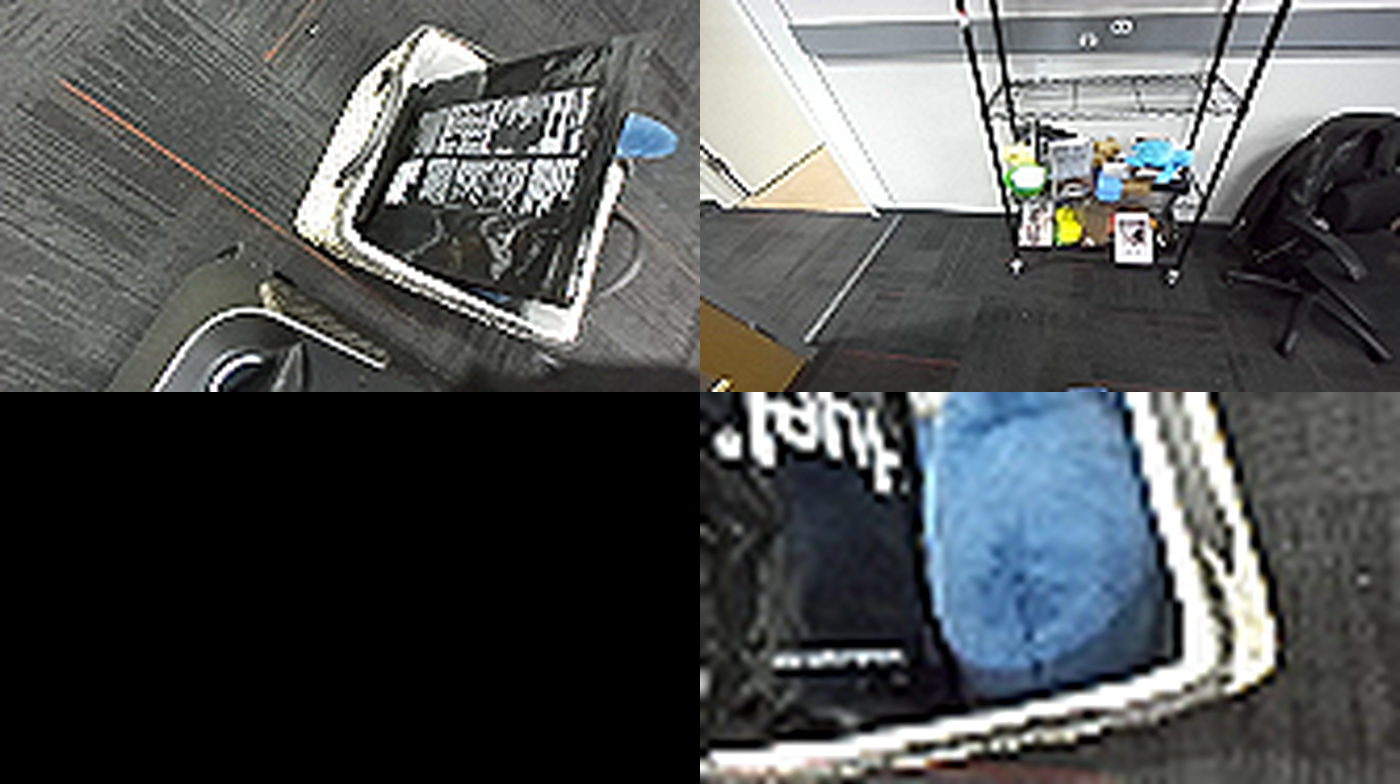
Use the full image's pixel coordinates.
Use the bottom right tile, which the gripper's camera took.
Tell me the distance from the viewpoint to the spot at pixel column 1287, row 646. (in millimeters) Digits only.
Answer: 531
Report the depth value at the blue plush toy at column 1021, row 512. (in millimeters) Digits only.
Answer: 455
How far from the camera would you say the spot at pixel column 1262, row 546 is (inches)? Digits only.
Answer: 21.3
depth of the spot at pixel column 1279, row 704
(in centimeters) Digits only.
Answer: 53.1
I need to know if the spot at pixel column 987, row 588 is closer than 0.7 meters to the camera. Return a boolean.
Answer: true
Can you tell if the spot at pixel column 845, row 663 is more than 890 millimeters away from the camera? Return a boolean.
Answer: false
